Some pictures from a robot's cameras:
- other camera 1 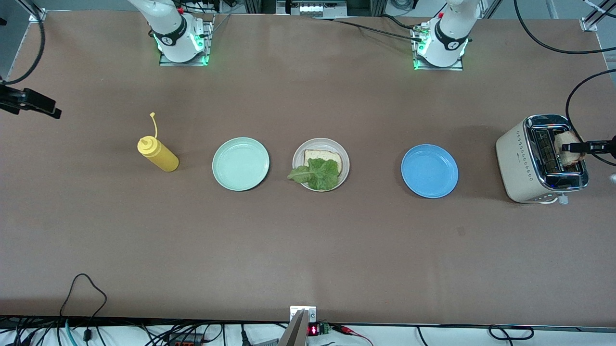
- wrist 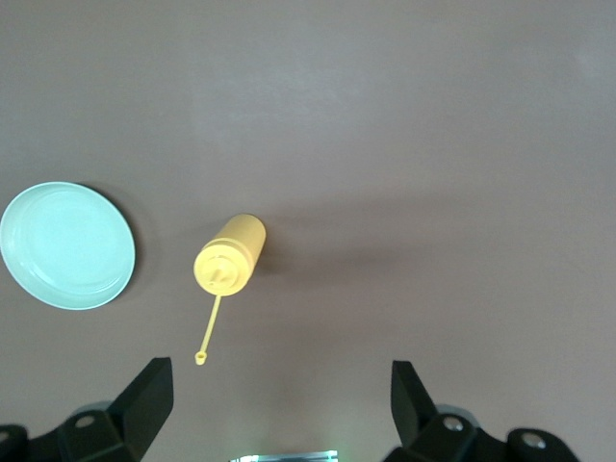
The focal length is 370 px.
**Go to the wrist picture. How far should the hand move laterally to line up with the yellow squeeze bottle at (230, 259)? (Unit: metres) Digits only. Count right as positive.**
-0.075

